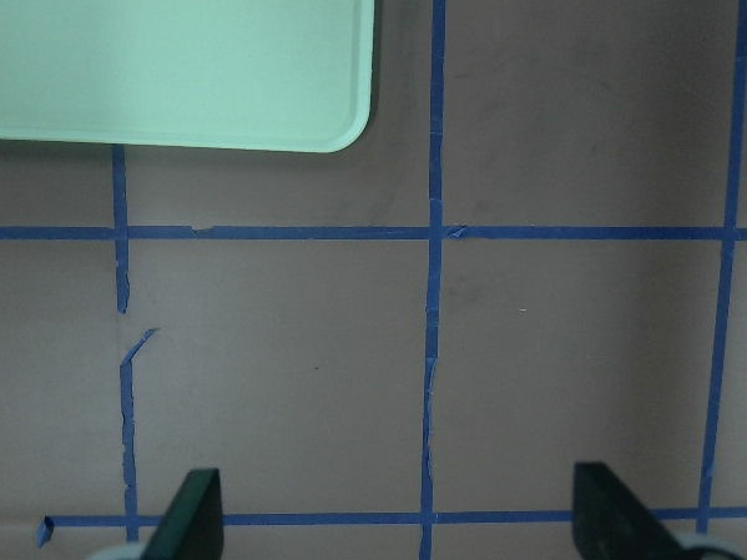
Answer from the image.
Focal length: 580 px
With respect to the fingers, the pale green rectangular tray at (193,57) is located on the left.
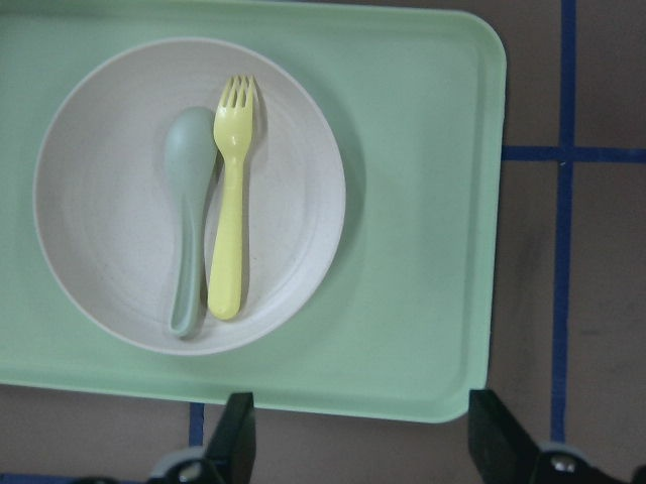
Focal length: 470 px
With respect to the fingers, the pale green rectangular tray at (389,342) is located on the right.
